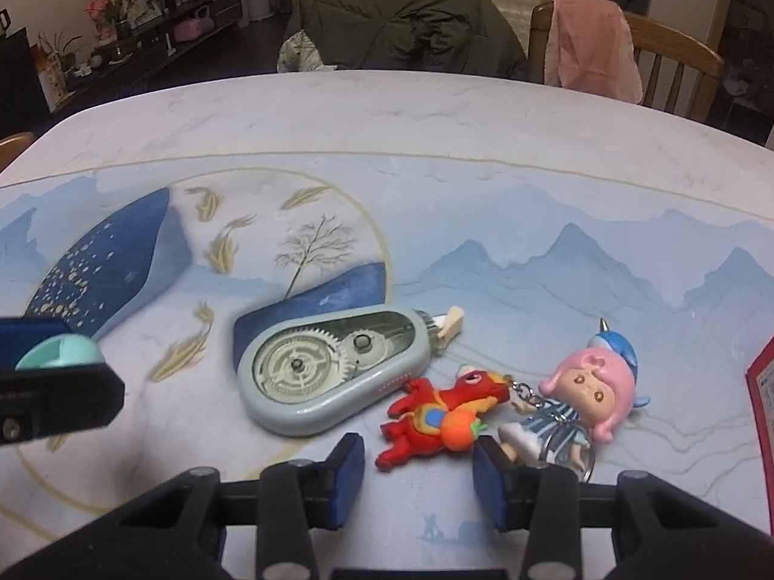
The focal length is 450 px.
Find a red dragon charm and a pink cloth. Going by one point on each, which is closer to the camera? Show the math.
Red dragon charm: at (435, 420), depth ≈ 15.6 cm
Pink cloth: at (589, 55), depth ≈ 75.9 cm
Comparison: 15.6 < 75.9
Closer: red dragon charm
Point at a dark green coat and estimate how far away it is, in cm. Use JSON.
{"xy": [378, 22], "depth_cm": 87.1}
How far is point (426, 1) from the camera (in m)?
0.82
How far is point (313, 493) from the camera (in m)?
0.10
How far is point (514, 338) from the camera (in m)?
0.20
